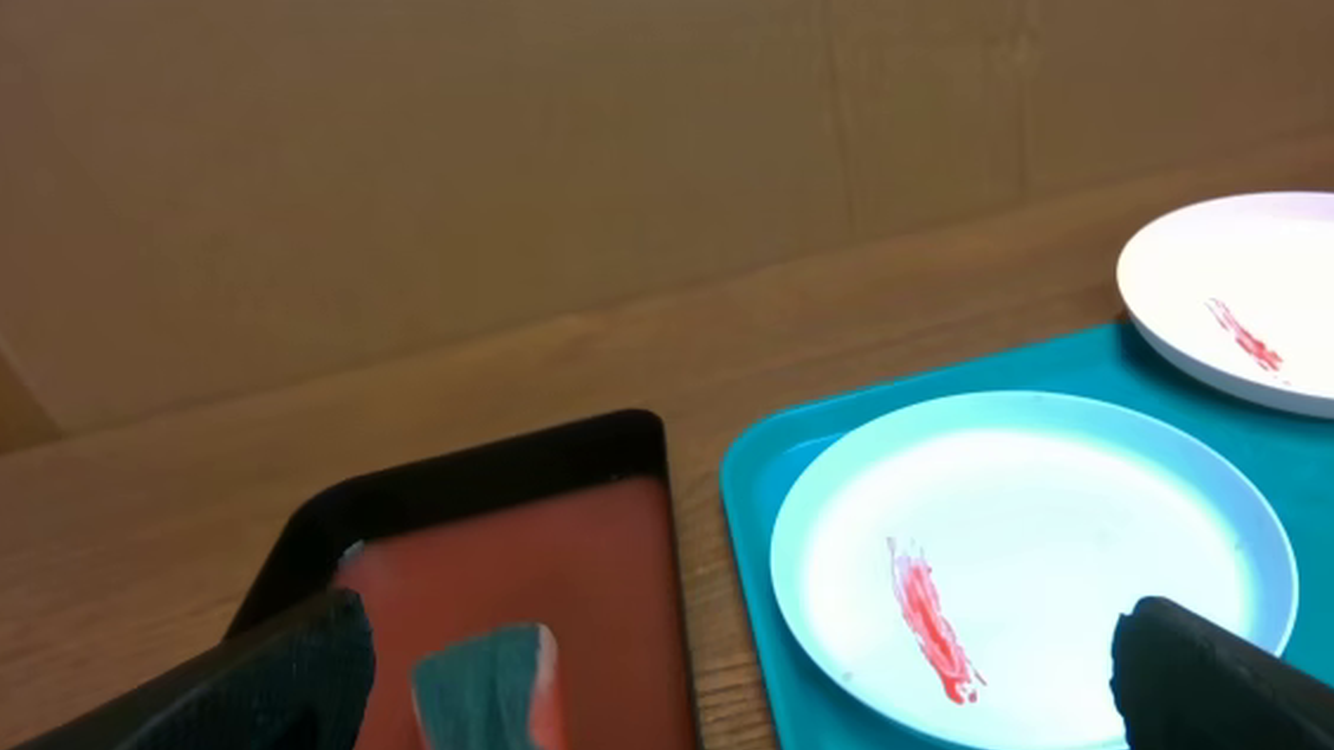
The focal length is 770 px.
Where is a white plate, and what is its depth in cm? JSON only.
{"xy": [1065, 509], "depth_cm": 32.4}
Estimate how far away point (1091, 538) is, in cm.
30.8
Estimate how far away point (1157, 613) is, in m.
0.088
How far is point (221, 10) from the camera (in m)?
0.500
